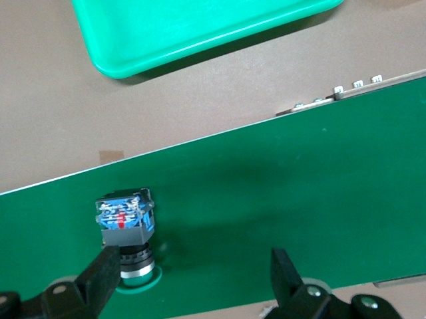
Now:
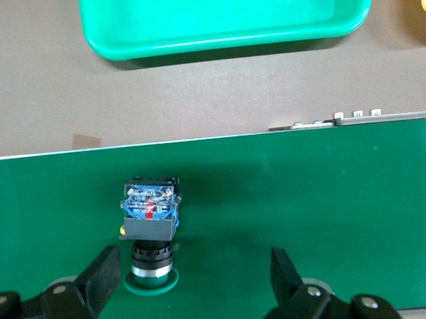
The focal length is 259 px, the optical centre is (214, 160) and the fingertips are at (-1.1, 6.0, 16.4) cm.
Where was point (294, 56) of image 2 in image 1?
[289, 38]
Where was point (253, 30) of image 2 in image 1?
[243, 23]
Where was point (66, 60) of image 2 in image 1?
[81, 86]
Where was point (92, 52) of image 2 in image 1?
[101, 75]
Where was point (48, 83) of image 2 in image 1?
[70, 110]
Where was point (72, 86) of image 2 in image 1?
[90, 108]
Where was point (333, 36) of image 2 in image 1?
[324, 10]
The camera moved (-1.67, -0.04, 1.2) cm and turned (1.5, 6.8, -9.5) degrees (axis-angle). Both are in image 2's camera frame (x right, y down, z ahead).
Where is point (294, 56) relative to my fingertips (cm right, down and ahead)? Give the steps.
Same point in image 1: (289, 38)
Lens distortion: small
Without the rotation = (289, 38) rotated by (-1.5, -6.8, 9.5) degrees = (274, 61)
Disparity in x = 274 - 294 = -20 px
Pixels from centre = 274 - 214 = 60 px
Depth = (focal length · move right - pixels from centre · move ahead) / disparity = (259 · (-1.67) - 60 · 1.2) / (-20) = (-432.53 - 72) / (-20) = -504.53 / (-20) = 25.2 cm
Right of the camera = (x - centre x) · depth / focal length = (294 - 214) · 25.2 / 259 = 7.8 cm
Down from the camera = (y - centre y) · depth / focal length = (56 - 160) · 25.2 / 259 = -10.1 cm
From the fingertips = (right, down, depth) - fingertips = (7.8, -10.1, 25.2) - (-1.1, 6.0, 16.4) = (8.9, -16.1, 8.8) cm
Between the fingers? no
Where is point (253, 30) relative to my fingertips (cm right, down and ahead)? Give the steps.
Same point in image 1: (243, 23)
Lens distortion: small
Without the rotation = (243, 23) rotated by (-1.5, -6.8, 9.5) degrees = (233, 37)
Disparity in x = 233 - 253 = -20 px
Pixels from centre = 233 - 214 = 19 px
Depth = (focal length · move right - pixels from centre · move ahead) / disparity = (259 · (-1.67) - 19 · 1.2) / (-20) = (-432.53 - 22.8) / (-20) = -455.33 / (-20) = 22.8 cm
Right of the camera ≈ 3.5 cm
Down from the camera ≈ -11.6 cm
From the fingertips = (right, down, depth) - fingertips = (3.5, -11.6, 22.8) - (-1.1, 6.0, 16.4) = (4.6, -17.6, 6.4) cm
Between the fingers? no
